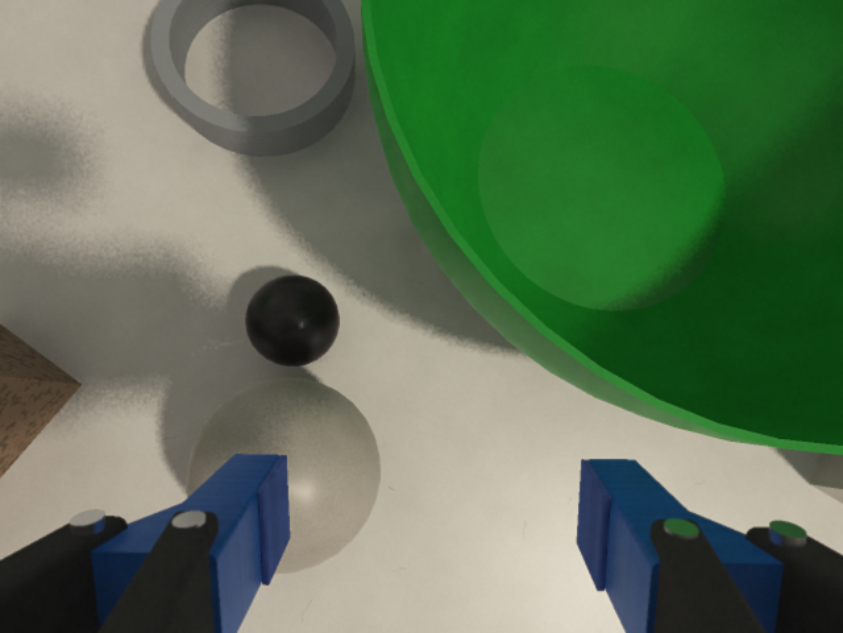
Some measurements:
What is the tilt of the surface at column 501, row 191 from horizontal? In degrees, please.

Approx. 0°.

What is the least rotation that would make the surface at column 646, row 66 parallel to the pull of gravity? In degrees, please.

Approx. 43°.

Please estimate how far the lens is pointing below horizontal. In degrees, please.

Approx. 78°.

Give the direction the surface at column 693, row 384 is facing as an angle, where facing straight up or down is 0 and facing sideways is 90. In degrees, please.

Approx. 60°.

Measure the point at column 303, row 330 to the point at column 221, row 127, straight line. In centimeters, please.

Approx. 10.2cm.

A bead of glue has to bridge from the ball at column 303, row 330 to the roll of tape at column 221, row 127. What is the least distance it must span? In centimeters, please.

Approx. 6.6cm.

